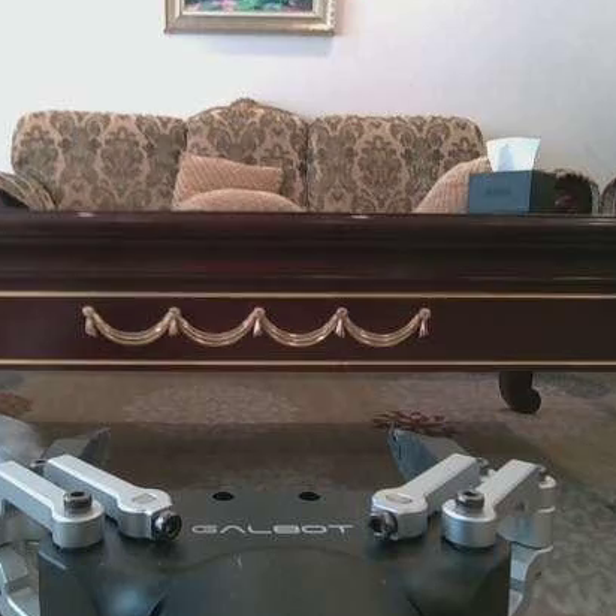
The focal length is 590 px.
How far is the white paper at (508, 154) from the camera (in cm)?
109.6
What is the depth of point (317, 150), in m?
2.560
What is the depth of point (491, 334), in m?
0.785
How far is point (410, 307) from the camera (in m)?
0.776
